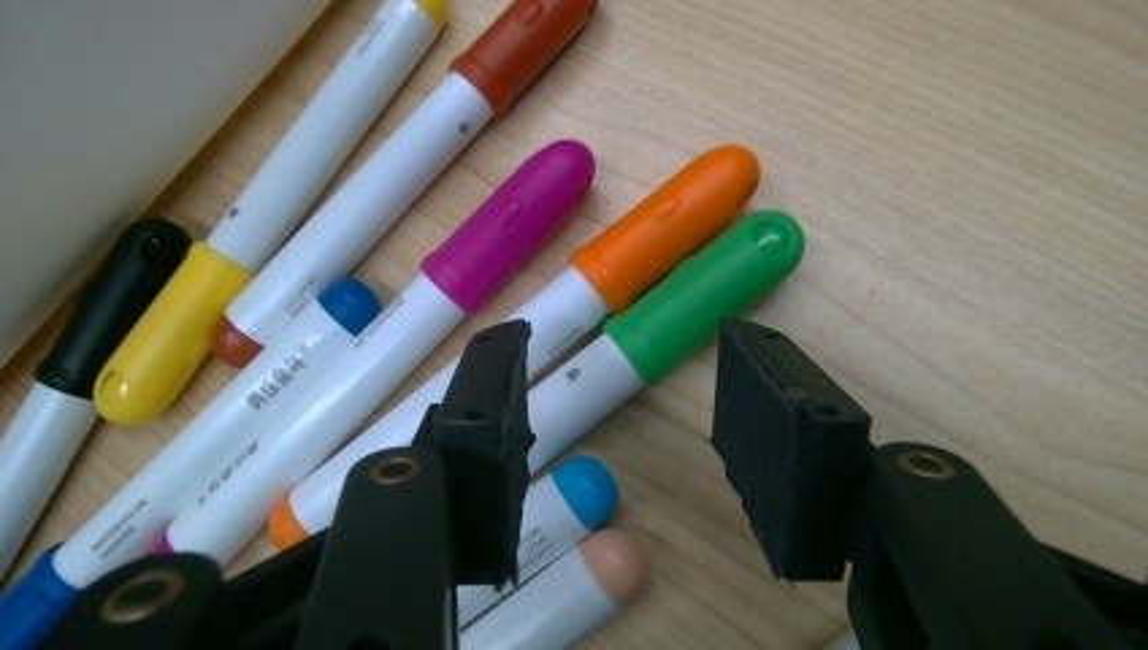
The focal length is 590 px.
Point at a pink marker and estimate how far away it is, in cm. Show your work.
Position in the image: (529, 207)
Edge pixels: (360, 336), (403, 378)
Span in the image = sqrt((403 - 360)^2 + (378 - 336)^2) = 60 px
Real span: about 1.3 cm
Distance = focal length * real span / span in the image = 590 * 1.3 / 60 = 12.8 cm
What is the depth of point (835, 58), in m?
0.15
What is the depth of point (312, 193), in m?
0.15
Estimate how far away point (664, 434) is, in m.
0.13
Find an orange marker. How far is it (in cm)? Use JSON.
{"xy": [683, 215], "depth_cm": 12.8}
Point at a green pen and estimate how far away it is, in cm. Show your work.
Position in the image: (716, 285)
Edge pixels: (632, 305), (679, 365)
Span in the image = sqrt((679 - 632)^2 + (365 - 305)^2) = 76 px
Real span: about 1.6 cm
Distance = focal length * real span / span in the image = 590 * 1.6 / 76 = 12.4 cm
